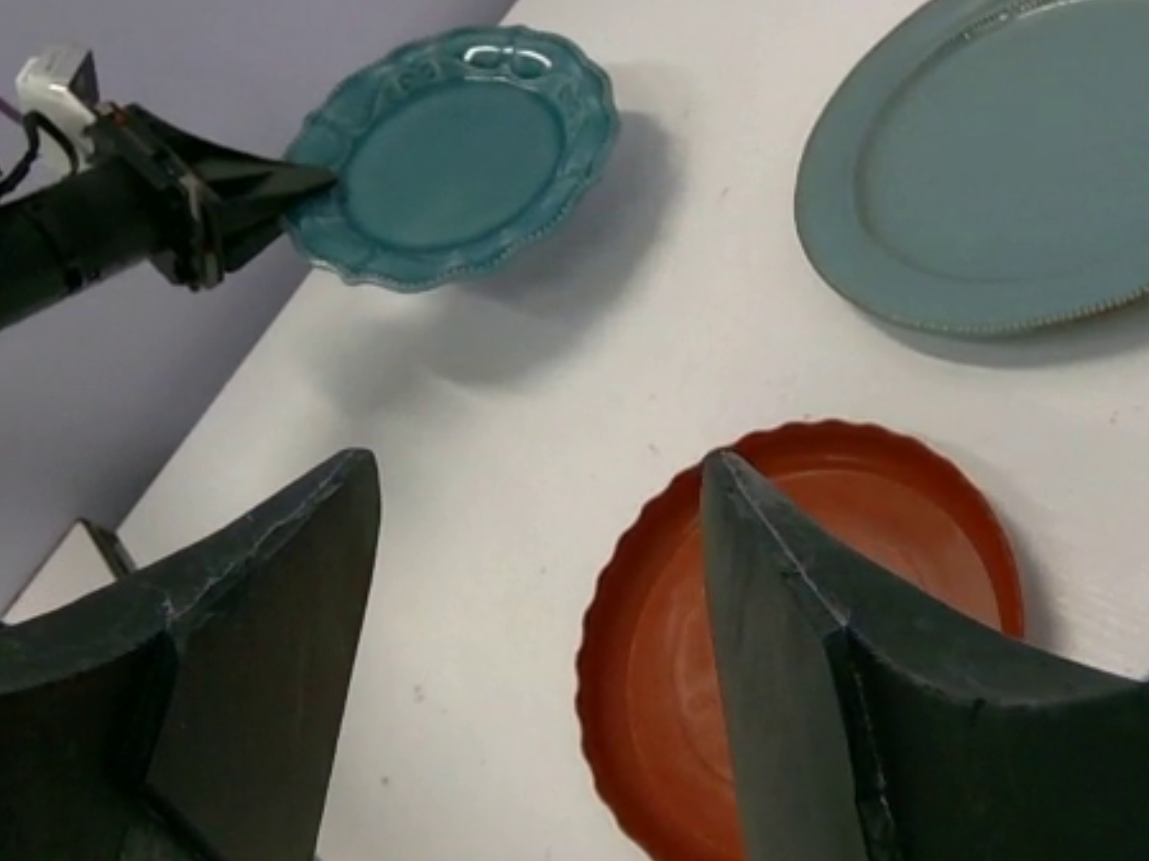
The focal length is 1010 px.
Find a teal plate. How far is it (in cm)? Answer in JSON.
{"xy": [463, 144], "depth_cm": 59.4}
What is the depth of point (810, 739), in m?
0.08
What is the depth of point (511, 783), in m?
0.41
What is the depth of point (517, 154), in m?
0.57
